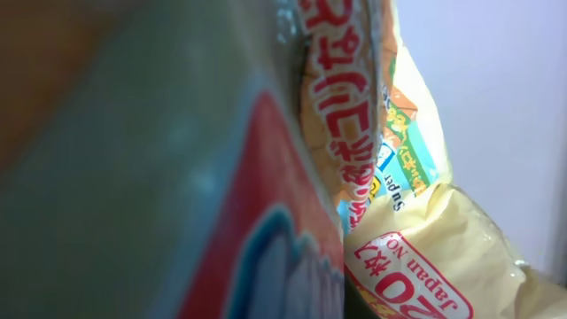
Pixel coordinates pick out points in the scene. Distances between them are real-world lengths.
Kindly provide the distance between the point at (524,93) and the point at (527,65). About 3.5cm.
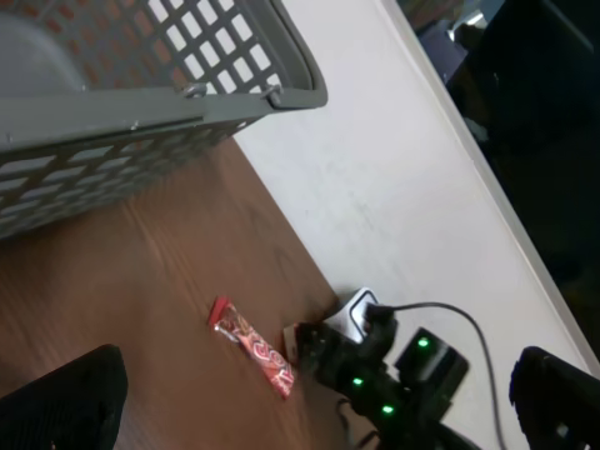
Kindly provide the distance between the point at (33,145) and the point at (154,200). About 43.8cm.
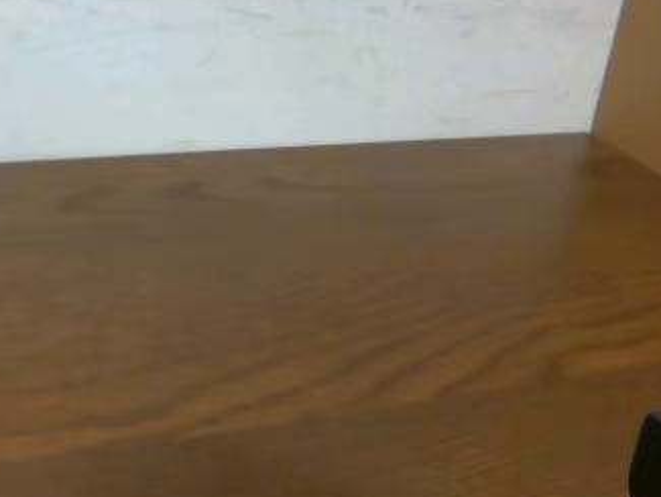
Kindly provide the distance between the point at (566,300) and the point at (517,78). About 28.8cm.
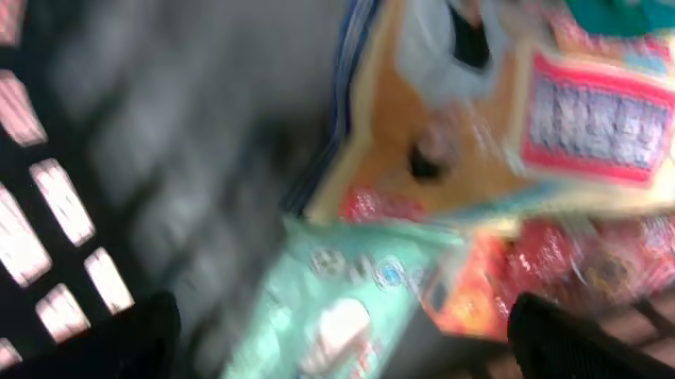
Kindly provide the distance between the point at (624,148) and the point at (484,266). About 7.6cm.
